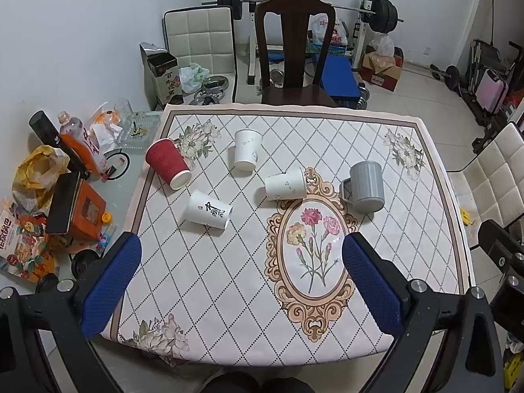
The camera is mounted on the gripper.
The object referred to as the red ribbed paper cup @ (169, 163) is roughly 13.1 cm long.
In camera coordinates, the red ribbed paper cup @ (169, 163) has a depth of 56.4 cm.
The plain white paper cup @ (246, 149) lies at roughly 58.8 cm from the camera.
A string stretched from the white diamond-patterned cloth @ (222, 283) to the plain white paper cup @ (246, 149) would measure 31.2 cm.
